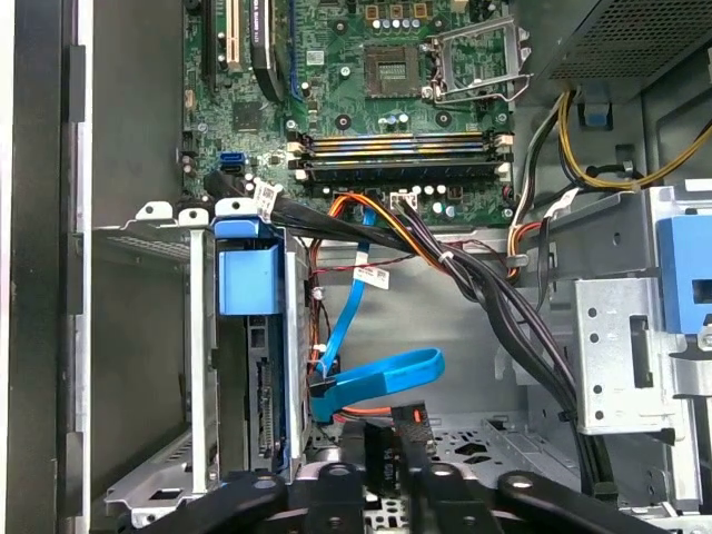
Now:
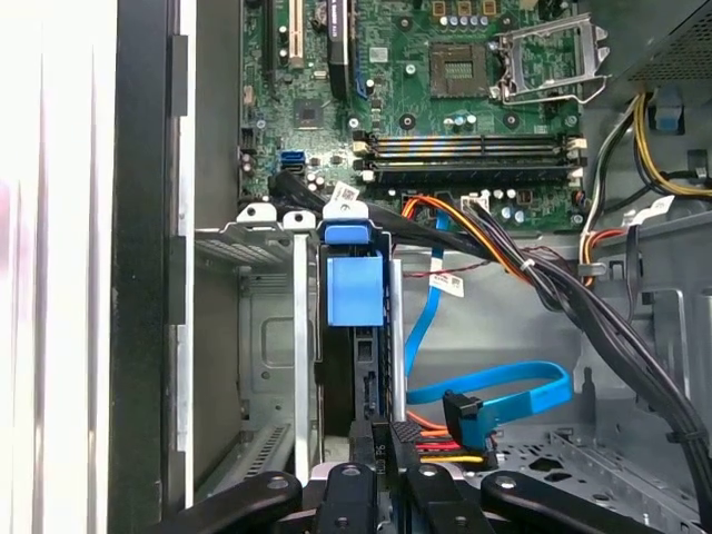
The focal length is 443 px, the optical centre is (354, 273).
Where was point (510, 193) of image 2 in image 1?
[440, 188]
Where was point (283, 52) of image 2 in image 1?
[220, 57]
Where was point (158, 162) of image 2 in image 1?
[54, 165]
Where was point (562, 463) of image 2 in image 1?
[487, 447]
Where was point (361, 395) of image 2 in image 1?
[254, 379]
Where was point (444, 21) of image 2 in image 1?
[377, 24]
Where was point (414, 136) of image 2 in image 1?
[349, 136]
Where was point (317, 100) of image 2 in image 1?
[256, 103]
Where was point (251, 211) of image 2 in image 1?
[149, 209]
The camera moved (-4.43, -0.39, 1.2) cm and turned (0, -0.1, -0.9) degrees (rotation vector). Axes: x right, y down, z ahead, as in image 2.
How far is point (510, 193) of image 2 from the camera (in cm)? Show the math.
In image 1: (440, 188)
Lens distortion: small
Without the rotation = (440, 188) rotated by (0, 0.1, 0.9) degrees = (442, 189)
Shift in x = 442 − 510 = -68 px
Pixels from centre = 442 − 354 = 88 px
Depth = (focal length × move right − pixels from centre × move ahead) / shift = (443 × (-4.43) − 88 × 1.2) / (-68) = (-1962.49 − 105.6) / (-68) = -2068.09 / (-68) = 30.4 cm
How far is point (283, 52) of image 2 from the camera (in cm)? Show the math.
In image 1: (220, 57)
Lens distortion: small
Without the rotation = (220, 57) rotated by (0, 0.1, 0.9) degrees = (224, 55)
Shift in x = 224 − 283 = -59 px
Pixels from centre = 224 − 354 = -130 px
Depth = (focal length × move right − pixels from centre × move ahead) / shift = (443 × (-4.43) − (-130) × 1.2) / (-59) = (-1962.49 − (-156)) / (-59) = -1806.49 / (-59) = 30.6 cm
